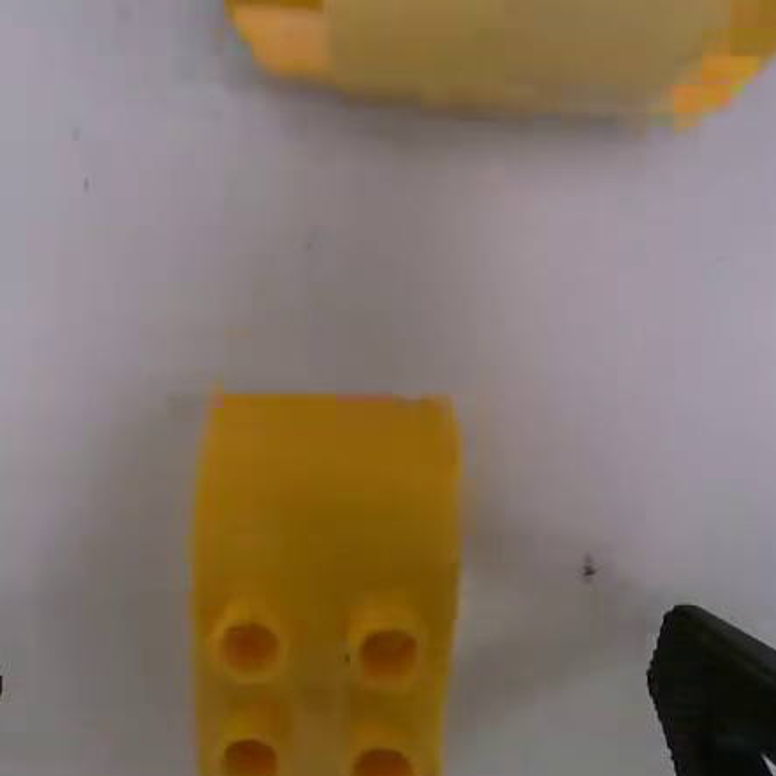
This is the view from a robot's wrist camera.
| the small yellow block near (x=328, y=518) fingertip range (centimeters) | 3 |
